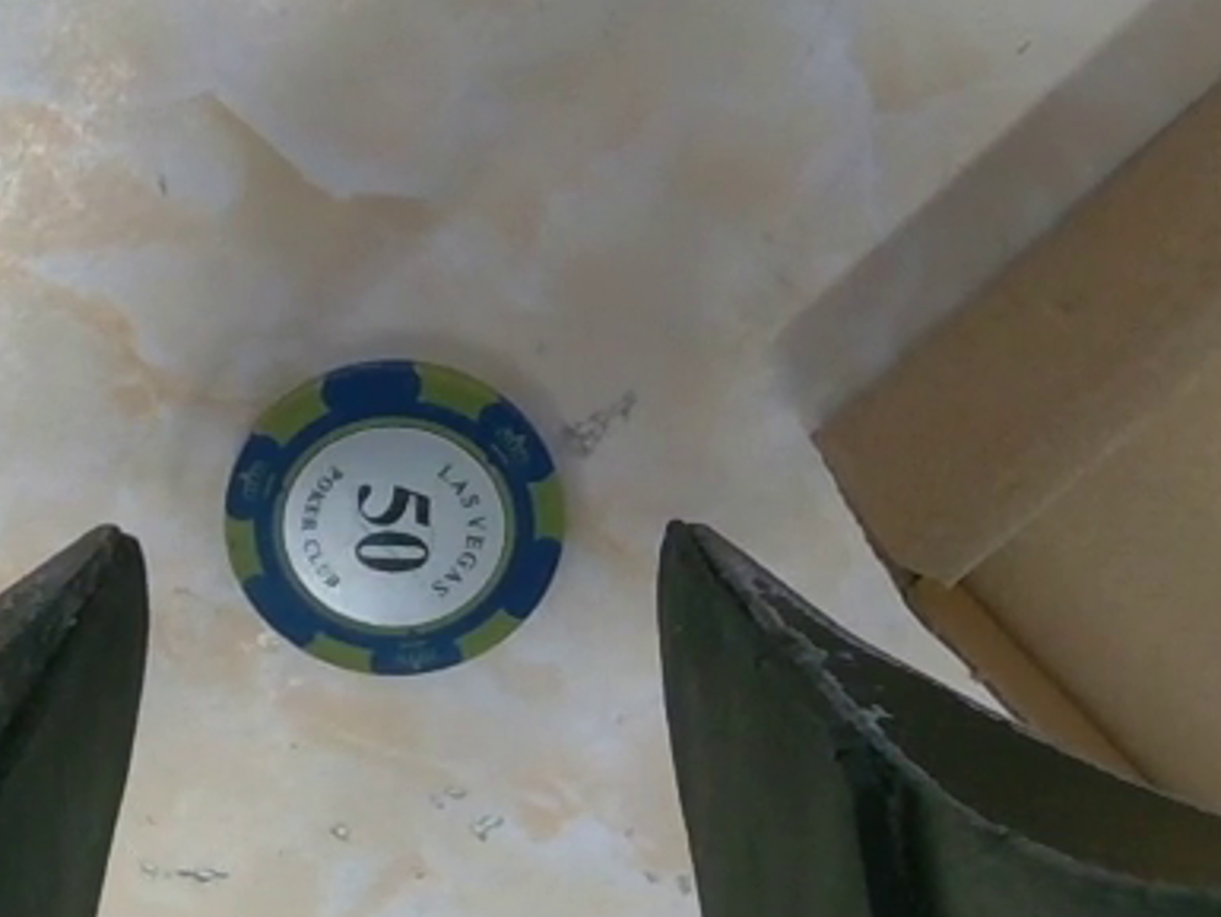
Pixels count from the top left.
Would the round poker chip make it through a 2cm-wide passage?
no
